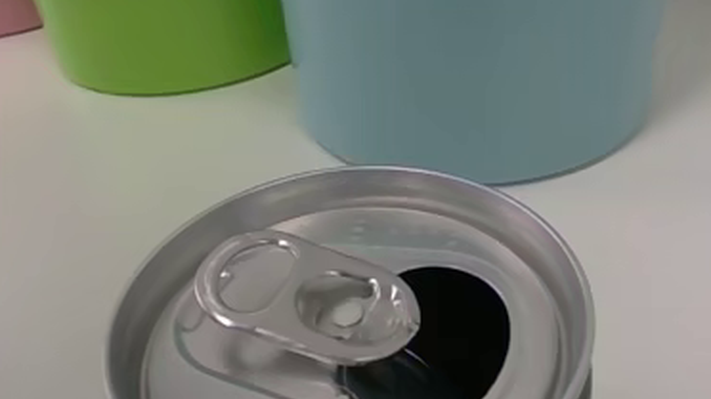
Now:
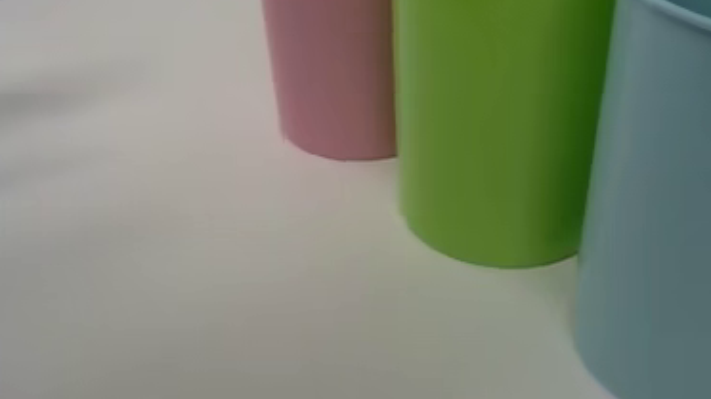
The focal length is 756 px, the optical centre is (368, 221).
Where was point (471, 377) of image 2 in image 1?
[156, 217]
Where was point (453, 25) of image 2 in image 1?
out of view
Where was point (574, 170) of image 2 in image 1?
out of view
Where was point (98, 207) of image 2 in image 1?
out of view
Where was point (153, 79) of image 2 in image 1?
out of view
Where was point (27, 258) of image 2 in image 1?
out of view
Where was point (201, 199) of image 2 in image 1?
out of view
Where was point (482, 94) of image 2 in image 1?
out of view
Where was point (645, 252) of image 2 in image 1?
out of view
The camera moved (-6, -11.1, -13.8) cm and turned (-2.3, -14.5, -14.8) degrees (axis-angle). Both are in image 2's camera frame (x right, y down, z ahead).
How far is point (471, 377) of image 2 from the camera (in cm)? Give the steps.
Match in image 1: (156, 217)
Lens distortion: small
Without the rotation = (156, 217) rotated by (2.3, 14.5, 14.8) degrees = (362, 159)
Parallax in y = 159 - 377 = -218 px
Pixels from centre = 159 - 221 = -62 px
Depth = (focal length · move down - pixels from centre · move ahead) / parallax = (756 · (-11.1) - (-62) · (-13.8)) / (-218) = (-8391.6 - 855.6) / (-218) = -9247.2 / (-218) = 42.4 cm
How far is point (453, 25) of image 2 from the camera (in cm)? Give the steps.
Match in image 1: out of view, so can't triangulate
Estimated depth ≈ 40.4 cm
